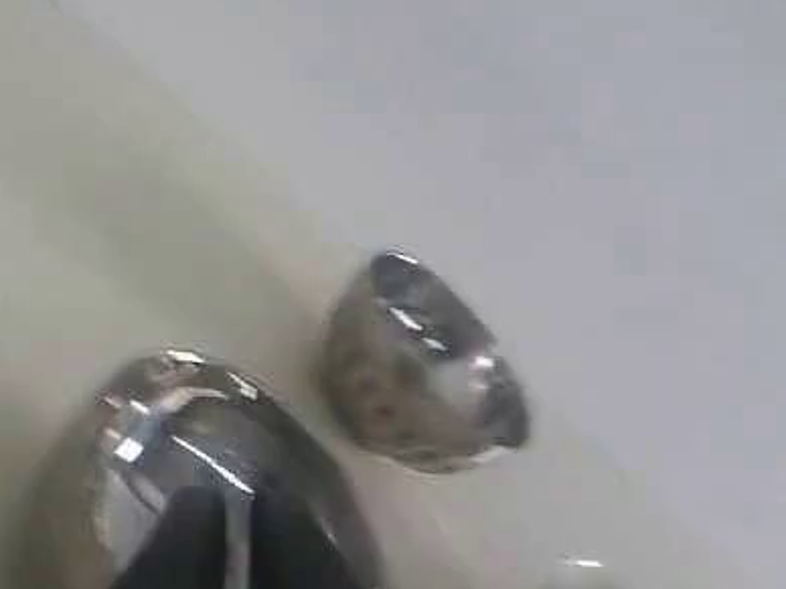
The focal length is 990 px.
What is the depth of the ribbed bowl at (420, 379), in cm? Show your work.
True size ≈ 11.9 cm
Opposite edges: (354, 279), (470, 467)
Size in pixels = √((470 − 354)² + (467 − 279)²) = 221 px
Depth = focal length × true size / size in pixels = 990 × 11.9 / 221 = 53.3 cm
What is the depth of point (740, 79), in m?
0.601
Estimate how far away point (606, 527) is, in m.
0.720
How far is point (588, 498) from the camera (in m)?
0.728
